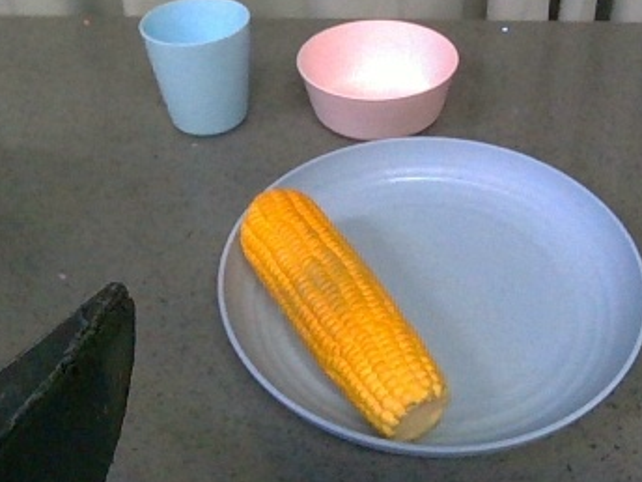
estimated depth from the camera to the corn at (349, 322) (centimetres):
33.9
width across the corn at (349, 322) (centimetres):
4.4
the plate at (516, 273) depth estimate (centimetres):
42.5
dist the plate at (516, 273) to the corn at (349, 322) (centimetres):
12.6
